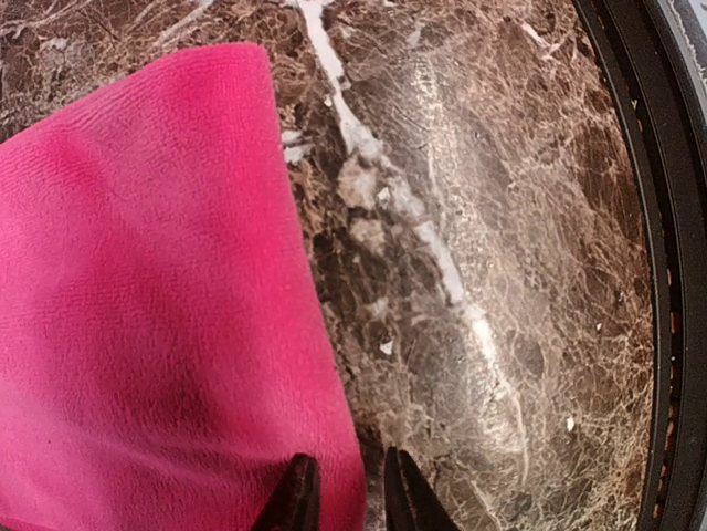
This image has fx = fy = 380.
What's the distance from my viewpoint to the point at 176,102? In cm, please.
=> About 8.6 cm
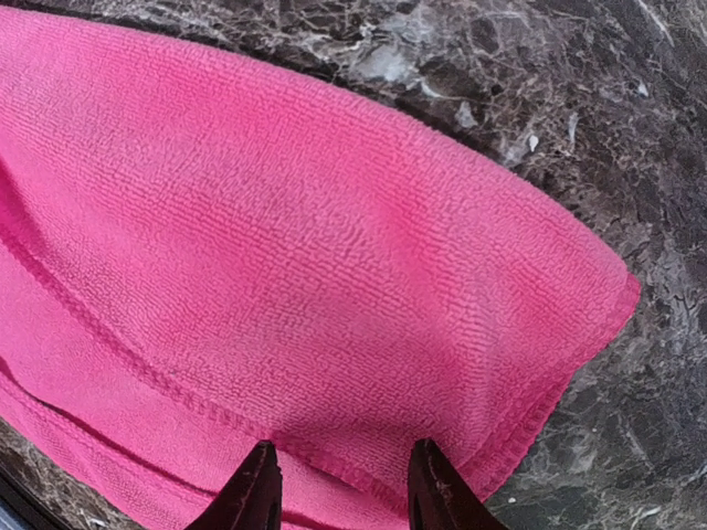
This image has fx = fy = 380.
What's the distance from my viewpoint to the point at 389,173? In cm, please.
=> About 8.1 cm
